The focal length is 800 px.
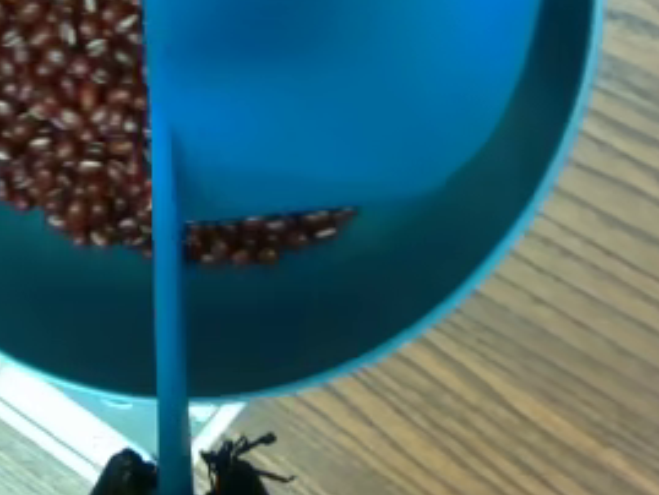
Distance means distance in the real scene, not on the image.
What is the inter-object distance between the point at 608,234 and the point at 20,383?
200 mm

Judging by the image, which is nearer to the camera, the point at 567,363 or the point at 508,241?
the point at 508,241

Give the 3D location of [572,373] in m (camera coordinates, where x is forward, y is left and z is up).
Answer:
(0.282, -0.079, -0.041)

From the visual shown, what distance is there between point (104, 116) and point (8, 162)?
0.094 feet

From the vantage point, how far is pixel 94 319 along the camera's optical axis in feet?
0.635

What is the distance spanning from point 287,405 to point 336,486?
0.115 feet

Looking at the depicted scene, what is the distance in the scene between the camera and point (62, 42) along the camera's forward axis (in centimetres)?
19.5

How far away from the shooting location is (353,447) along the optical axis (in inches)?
11.29

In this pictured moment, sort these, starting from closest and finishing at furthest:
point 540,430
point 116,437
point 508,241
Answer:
1. point 508,241
2. point 116,437
3. point 540,430

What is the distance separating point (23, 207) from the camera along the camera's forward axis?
0.671ft

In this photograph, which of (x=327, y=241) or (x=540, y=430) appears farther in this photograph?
(x=540, y=430)

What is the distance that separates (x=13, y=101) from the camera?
0.196 m

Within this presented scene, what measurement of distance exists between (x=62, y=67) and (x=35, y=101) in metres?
0.012

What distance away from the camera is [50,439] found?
0.877ft

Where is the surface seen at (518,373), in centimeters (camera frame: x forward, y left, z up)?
(28.2, -6.1, -4.2)

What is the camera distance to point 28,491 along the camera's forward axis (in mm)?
287

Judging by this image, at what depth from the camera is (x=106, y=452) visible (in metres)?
0.267

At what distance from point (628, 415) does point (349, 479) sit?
96 millimetres

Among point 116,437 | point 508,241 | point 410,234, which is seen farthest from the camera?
point 116,437

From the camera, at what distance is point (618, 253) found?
10.75 inches

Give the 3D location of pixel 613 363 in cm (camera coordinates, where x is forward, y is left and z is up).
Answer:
(28.2, -9.2, -3.8)

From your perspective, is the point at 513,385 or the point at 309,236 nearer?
the point at 309,236

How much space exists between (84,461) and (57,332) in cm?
10.4
